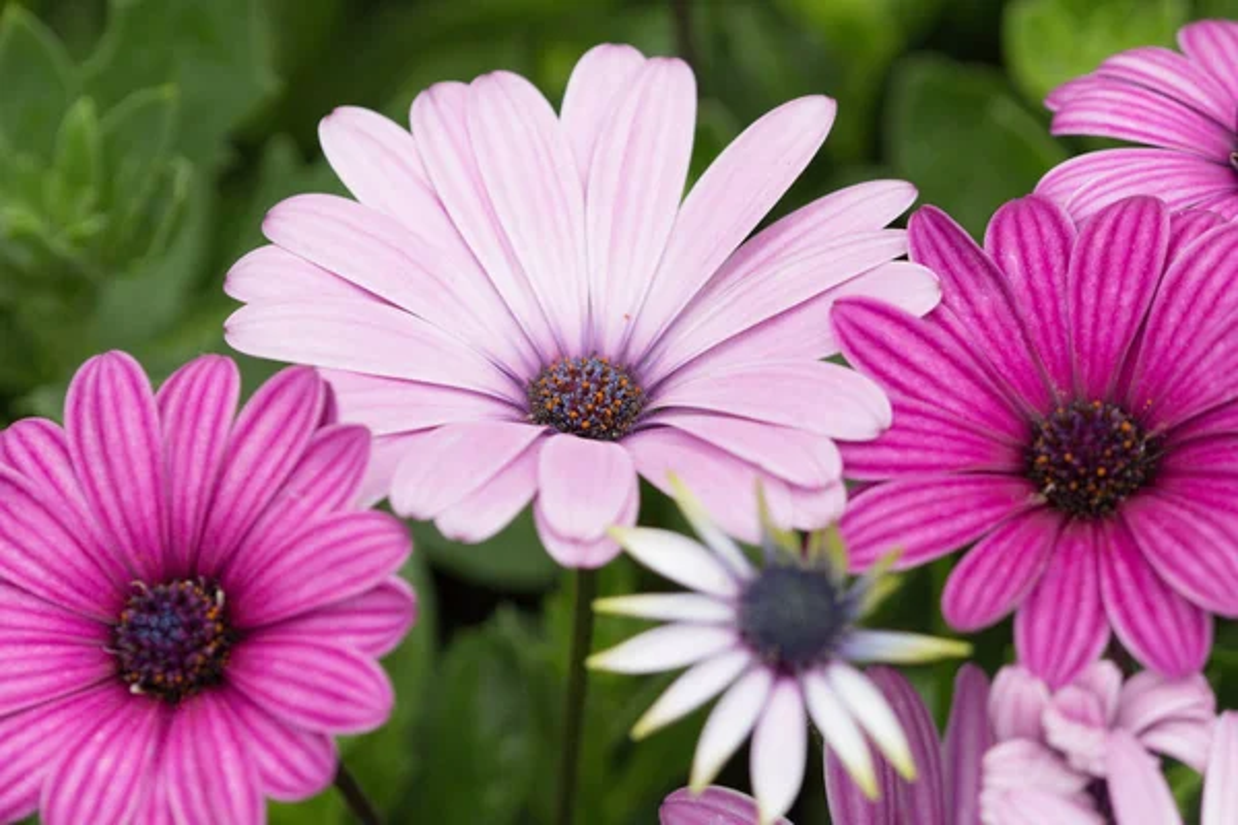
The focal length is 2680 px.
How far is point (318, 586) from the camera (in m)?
0.230
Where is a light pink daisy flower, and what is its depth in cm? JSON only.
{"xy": [580, 306], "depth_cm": 27.3}
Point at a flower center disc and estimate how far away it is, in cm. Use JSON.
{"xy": [1090, 458], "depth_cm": 24.4}
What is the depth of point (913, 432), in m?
0.239
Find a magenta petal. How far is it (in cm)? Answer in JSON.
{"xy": [120, 458], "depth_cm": 24.2}
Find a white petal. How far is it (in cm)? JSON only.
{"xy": [665, 648], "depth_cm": 21.7}
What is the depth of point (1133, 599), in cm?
22.7
